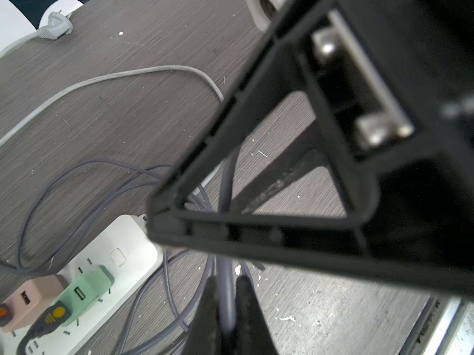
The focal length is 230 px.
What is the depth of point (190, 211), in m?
0.07
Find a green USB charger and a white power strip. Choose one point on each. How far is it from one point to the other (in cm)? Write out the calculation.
Green USB charger: at (89, 287), depth ≈ 23.2 cm
White power strip: at (53, 349), depth ≈ 24.2 cm
Offset in the image plane ≈ 8.0 cm
Depth offset = 24.2 - 23.2 = 1.0 cm
Total distance = sqrt(offset in the image plane^2 + depth offset^2) = sqrt(8.0^2 + 1.0^2) = 8.1 cm
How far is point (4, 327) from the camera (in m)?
0.21
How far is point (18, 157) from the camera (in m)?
0.34
